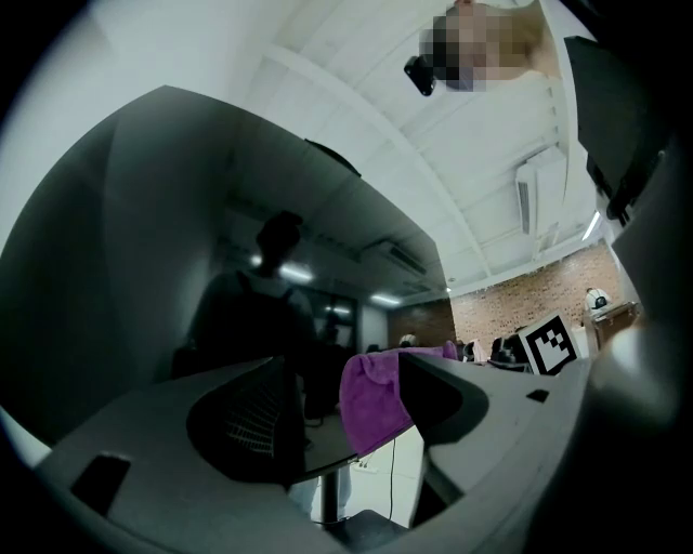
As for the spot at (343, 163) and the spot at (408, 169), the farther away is the spot at (408, 169).
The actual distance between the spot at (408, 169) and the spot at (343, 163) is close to 1.49 m.
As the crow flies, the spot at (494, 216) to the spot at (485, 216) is 0.17 m.
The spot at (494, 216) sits 2.03 m from the camera.
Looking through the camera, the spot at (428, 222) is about 2.34 m away.
